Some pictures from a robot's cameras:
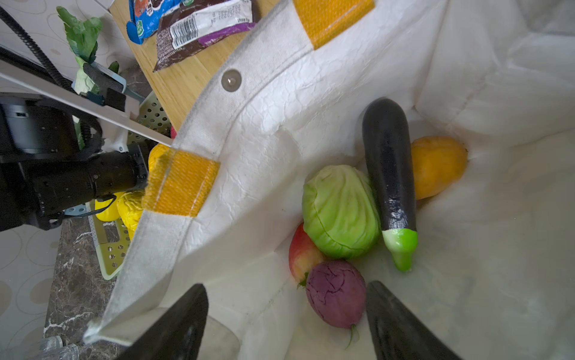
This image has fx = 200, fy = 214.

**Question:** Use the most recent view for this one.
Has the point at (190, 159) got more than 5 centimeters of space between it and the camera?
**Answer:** Yes

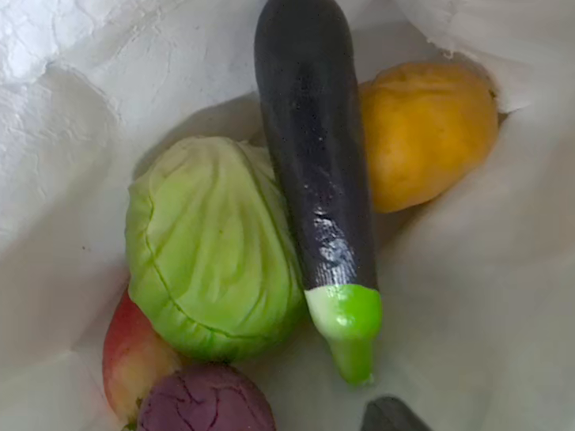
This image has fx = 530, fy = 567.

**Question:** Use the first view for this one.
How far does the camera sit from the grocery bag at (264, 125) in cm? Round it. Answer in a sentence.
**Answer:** The grocery bag at (264, 125) lies at roughly 16 centimeters from the camera.

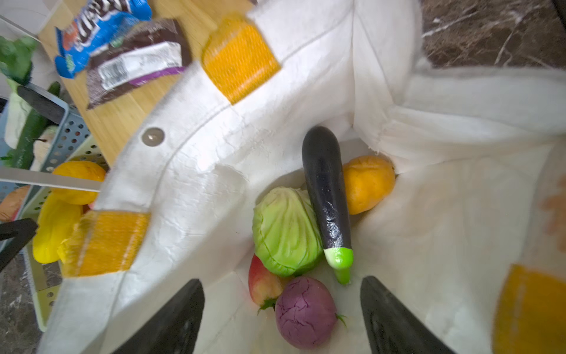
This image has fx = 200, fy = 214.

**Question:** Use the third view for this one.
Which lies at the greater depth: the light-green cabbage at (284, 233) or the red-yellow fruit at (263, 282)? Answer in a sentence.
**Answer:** Given the light-green cabbage at (284, 233) and the red-yellow fruit at (263, 282), the farther one from the lens is the red-yellow fruit.

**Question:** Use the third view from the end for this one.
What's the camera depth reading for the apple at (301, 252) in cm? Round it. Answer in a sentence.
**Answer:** The z-distance from the camera to the apple at (301, 252) is 24 centimeters.

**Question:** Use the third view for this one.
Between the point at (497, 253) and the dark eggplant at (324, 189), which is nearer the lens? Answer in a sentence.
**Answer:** Measured from the camera, the closer of the dark eggplant at (324, 189) and the point at (497, 253) is the point at (497, 253).

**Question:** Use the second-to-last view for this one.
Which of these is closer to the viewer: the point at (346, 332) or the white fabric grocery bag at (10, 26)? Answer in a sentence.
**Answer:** Between the point at (346, 332) and the white fabric grocery bag at (10, 26), the lens is nearest to the white fabric grocery bag at (10, 26).

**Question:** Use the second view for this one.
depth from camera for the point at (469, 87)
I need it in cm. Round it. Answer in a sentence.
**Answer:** The camera sees the point at (469, 87) at a depth of 25 centimeters.

